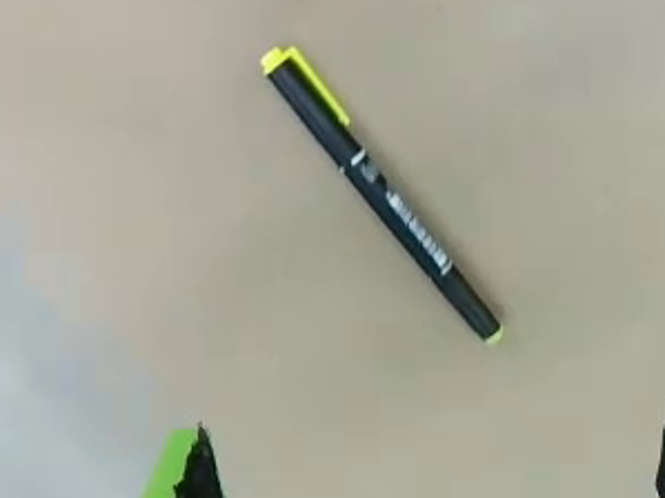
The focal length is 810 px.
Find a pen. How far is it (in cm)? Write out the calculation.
Position in the image: (290, 74)
Opposite edges: (272, 50), (497, 339)
Span in pixels = √((497 - 272)² + (339 - 50)²) = 366 px
True span ≈ 13.4 cm
Distance = focal length × true span / span in pixels = 810 × 13.4 / 366 = 29.7 cm
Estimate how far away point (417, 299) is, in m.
0.305
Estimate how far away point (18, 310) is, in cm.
132.7
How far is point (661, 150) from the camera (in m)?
0.281
